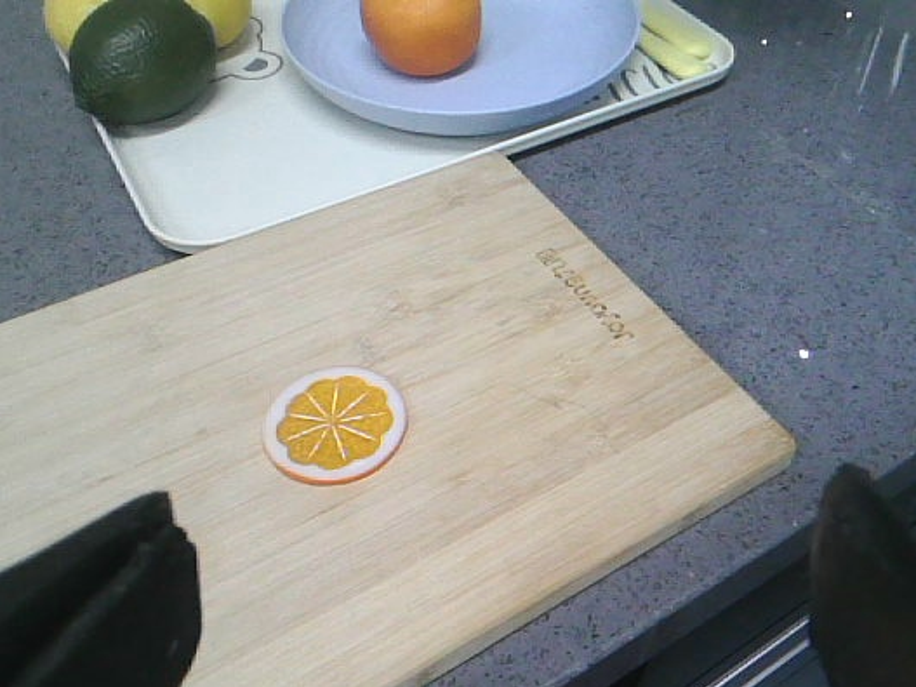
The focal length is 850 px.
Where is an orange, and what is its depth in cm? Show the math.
Pixel: (419, 35)
Edges: (369, 38), (478, 38)
Size in the image = 478 - 369 = 109 px
True size ≈ 6.6 cm
Distance from the camera = focal length · true size / size in the image = 850 · 6.6 / 109 = 51.5 cm
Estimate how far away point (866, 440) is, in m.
0.364
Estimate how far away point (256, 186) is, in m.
0.471
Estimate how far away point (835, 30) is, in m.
0.594
